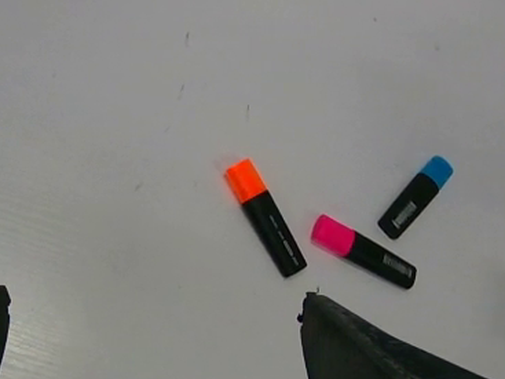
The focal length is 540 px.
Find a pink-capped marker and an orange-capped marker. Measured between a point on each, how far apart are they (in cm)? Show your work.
Pink-capped marker: at (333, 236), depth ≈ 46.2 cm
Orange-capped marker: at (245, 181), depth ≈ 44.9 cm
Offset across the image ≈ 9.0 cm
Depth offset = 46.2 - 44.9 = 1.3 cm
Straight-line distance = √(offset across the image² + depth offset²) = √(9.0² + 1.3²) = 9.1 cm
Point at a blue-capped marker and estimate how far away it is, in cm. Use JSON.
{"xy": [425, 185], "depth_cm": 51.1}
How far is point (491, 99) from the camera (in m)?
0.595
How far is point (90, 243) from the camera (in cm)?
41.2
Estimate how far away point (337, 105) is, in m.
0.523
